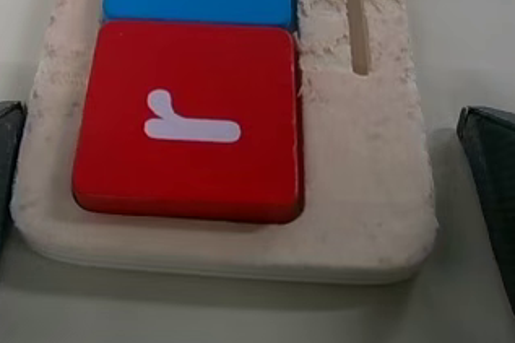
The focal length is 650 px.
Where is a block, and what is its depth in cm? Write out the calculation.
Position in the image: (190, 134)
Edges: (83, 114), (298, 127)
Span in the image = √((298 - 83)² + (127 - 114)²) = 215 px
Real span ≈ 3.0 cm
Distance = focal length × real span / span in the image = 650 × 3.0 / 215 = 9.1 cm
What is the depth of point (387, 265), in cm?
8.3
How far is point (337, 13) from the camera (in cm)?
10.7
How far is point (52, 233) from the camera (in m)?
0.087
